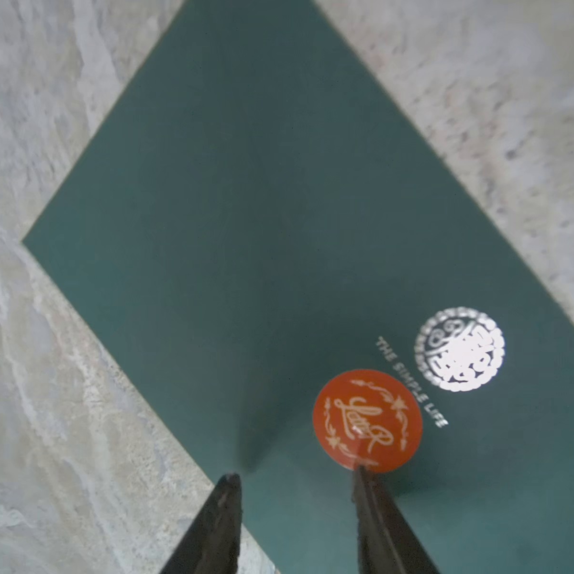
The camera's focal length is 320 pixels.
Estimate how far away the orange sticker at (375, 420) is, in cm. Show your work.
Physical size ≈ 3.2 cm
Edges: (312, 414), (421, 425)
Apparent size = √((421 − 312)² + (425 − 414)²) = 110 px
Depth = focal length × physical size ÷ apparent size = 320 × 3.2 ÷ 110 = 9.3 cm
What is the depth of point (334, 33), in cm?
8.4
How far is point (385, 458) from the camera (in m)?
0.097
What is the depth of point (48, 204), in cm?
11.2
